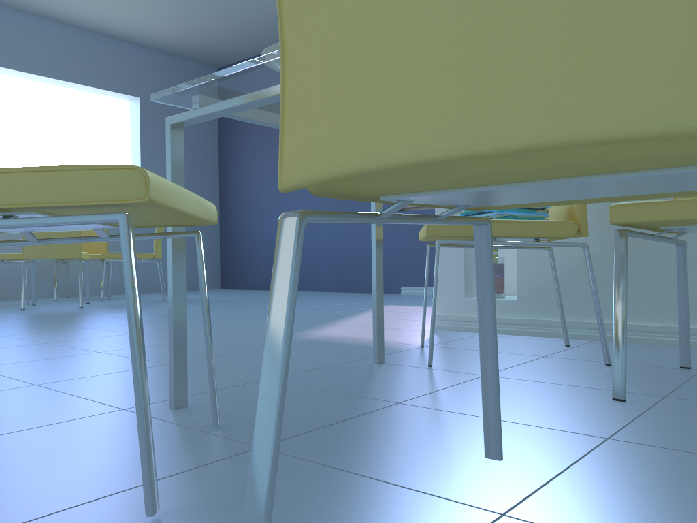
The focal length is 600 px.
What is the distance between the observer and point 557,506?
0.67 m

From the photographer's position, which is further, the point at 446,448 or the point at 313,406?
the point at 313,406

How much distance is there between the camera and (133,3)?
5.11 metres

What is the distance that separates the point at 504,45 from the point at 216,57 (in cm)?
663

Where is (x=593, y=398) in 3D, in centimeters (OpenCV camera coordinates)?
(48, 27, 118)

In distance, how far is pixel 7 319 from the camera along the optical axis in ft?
10.5

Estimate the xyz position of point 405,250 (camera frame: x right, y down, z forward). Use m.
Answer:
(0.49, -0.09, 5.19)

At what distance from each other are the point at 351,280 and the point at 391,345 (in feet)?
11.8

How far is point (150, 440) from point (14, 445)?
0.42m

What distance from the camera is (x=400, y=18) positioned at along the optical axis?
399mm

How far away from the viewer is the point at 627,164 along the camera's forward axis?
1.24ft

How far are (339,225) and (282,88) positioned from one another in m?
5.18

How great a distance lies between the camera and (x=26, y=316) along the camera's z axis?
3.40 metres

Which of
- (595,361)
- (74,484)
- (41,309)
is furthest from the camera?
(41,309)

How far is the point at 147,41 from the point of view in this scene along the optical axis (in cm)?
599

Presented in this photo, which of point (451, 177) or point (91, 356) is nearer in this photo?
point (451, 177)

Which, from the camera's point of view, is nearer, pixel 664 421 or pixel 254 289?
pixel 664 421

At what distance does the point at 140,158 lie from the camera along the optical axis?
6096 mm

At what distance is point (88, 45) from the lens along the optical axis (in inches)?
224

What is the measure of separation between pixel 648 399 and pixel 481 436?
438 mm

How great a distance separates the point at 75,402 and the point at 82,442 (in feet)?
1.02

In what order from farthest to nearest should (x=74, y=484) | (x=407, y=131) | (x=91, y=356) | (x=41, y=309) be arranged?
(x=41, y=309)
(x=91, y=356)
(x=74, y=484)
(x=407, y=131)

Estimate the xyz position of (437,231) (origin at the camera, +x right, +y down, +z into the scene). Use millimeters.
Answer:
(228, -76, 1551)
